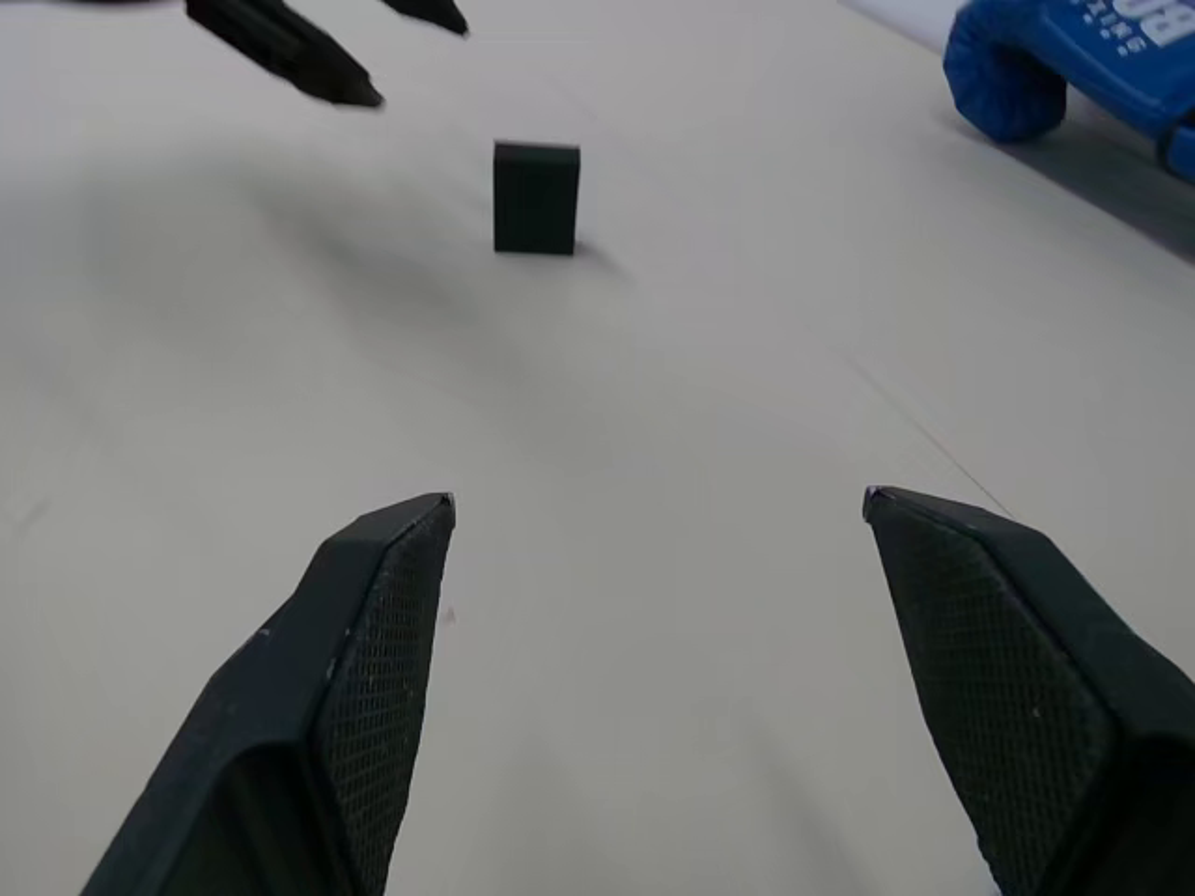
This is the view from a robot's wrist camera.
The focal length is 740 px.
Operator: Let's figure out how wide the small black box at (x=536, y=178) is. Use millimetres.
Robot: 37mm
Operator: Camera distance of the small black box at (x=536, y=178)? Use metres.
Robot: 0.332m
